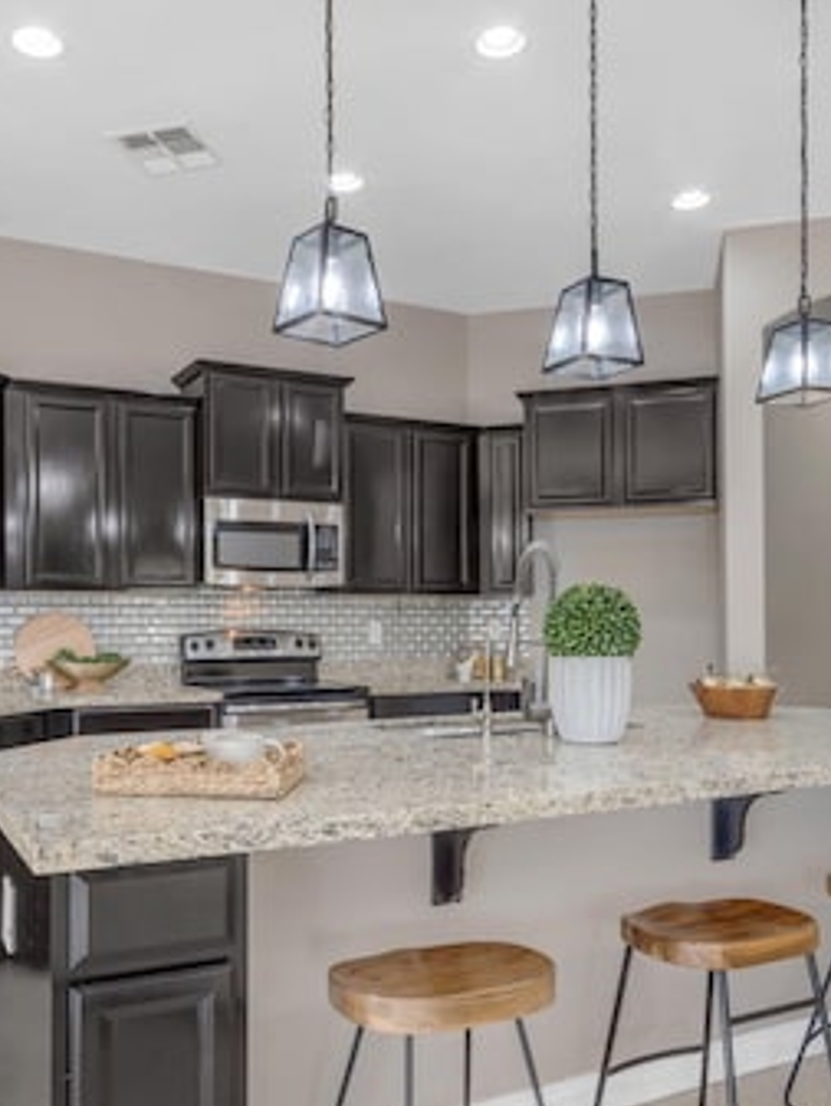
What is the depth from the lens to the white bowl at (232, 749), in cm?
187.6
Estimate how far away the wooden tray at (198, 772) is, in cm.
179.4
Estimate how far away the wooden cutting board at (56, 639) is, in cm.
505.5
